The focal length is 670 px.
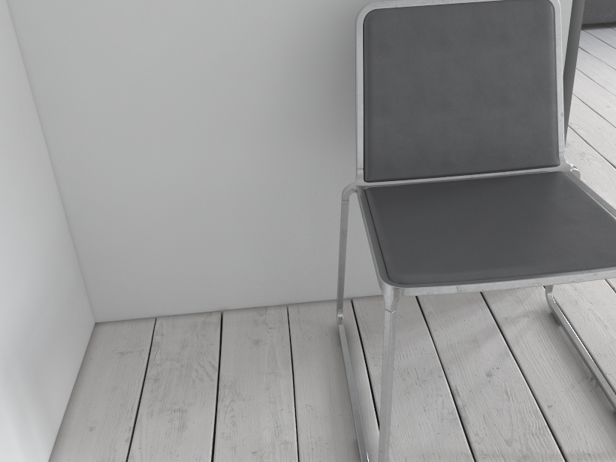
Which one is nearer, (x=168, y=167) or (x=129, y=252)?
(x=168, y=167)

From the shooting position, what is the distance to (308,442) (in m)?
1.39

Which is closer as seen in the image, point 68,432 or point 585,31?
point 68,432

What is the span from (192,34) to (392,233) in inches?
24.5

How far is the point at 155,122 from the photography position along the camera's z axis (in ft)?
4.97

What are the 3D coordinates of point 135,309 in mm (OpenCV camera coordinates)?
(-452, 206, 1774)

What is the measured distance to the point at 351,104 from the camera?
1525 mm

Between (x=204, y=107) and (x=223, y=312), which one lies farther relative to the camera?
(x=223, y=312)

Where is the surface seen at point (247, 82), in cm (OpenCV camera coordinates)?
(-13, -33, 148)

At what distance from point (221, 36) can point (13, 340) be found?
2.42 feet

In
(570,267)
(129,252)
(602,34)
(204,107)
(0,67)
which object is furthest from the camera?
(602,34)

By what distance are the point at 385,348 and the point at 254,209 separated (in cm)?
64

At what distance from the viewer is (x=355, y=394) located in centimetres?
146

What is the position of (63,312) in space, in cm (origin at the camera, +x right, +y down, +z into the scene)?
(-56, 18, 155)

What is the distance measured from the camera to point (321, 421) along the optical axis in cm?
143

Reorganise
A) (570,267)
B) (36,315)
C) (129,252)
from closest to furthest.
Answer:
(570,267) < (36,315) < (129,252)

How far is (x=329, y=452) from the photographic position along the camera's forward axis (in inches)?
53.6

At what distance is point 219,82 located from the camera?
1477 mm

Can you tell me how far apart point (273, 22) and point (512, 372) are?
946mm

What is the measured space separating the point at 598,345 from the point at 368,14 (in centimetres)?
94

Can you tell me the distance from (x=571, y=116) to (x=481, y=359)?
5.41ft

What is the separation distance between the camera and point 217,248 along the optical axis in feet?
5.56

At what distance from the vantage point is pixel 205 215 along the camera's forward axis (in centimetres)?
165
